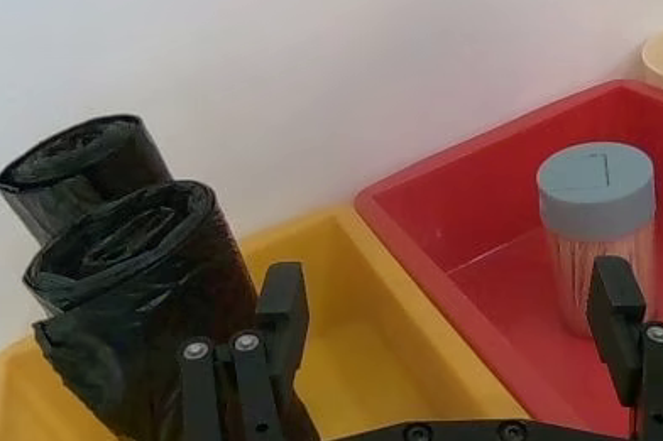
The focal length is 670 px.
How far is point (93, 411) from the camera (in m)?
0.164
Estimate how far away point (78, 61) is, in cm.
28.1
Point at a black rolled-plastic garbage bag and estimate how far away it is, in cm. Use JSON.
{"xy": [83, 168], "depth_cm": 21.2}
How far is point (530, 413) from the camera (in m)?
0.215
